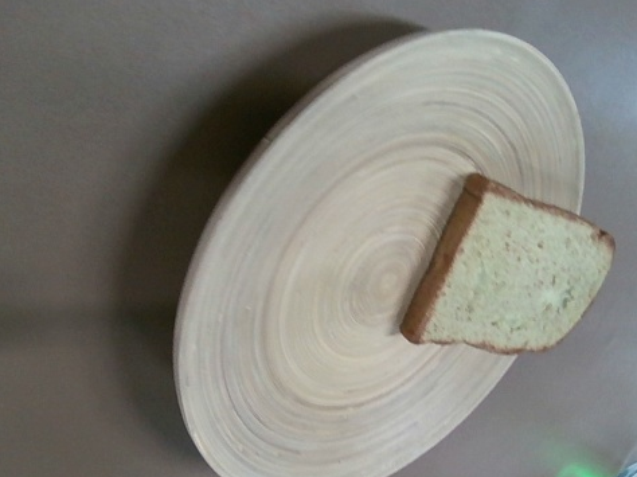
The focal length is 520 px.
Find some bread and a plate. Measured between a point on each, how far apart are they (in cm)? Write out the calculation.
Bread: at (512, 274), depth ≈ 35.0 cm
Plate: at (331, 325), depth ≈ 32.4 cm
Difference in the image plane ≈ 12.7 cm
Depth difference = 35.0 − 32.4 = 2.6 cm
Distance = √(difference in the image plane² + depth difference²) = √(12.7² + 2.6²) = 13.0 cm
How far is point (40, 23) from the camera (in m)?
0.177
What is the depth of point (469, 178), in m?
0.317
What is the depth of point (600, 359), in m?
0.663
